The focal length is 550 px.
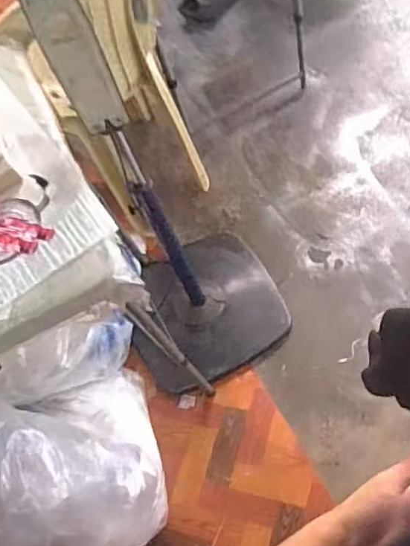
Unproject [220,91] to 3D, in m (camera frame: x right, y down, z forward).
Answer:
(0.076, -0.653, 2.208)

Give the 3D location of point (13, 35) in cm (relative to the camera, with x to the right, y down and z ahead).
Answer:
(-35.2, -43.7, 122.7)

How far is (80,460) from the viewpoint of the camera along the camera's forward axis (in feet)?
3.555

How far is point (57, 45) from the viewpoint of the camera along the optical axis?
92.7cm

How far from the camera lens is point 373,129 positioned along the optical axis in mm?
1935

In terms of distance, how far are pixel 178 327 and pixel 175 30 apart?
4.486 ft

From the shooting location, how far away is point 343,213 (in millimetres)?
1795

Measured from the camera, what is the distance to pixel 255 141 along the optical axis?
204.3 centimetres

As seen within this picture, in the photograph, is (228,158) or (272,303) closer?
(272,303)

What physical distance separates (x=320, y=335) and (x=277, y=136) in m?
0.797

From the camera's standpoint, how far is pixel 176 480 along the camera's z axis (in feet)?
4.725

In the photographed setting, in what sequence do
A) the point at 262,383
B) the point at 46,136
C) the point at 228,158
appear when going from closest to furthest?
1. the point at 46,136
2. the point at 262,383
3. the point at 228,158

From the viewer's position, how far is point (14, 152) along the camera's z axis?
1.038 meters

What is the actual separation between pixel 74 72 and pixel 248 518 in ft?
3.543

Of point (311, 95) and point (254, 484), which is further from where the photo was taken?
point (311, 95)

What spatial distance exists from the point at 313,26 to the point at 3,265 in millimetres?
1813

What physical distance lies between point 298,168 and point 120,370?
2.997ft

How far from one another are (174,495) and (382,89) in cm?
156.4

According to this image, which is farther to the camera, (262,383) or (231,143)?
(231,143)

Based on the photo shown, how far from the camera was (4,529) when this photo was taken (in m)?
0.914

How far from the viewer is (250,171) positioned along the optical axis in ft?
6.486

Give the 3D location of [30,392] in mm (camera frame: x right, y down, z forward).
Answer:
(-420, 302, 1399)

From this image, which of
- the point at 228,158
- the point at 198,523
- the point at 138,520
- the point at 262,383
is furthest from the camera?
the point at 228,158
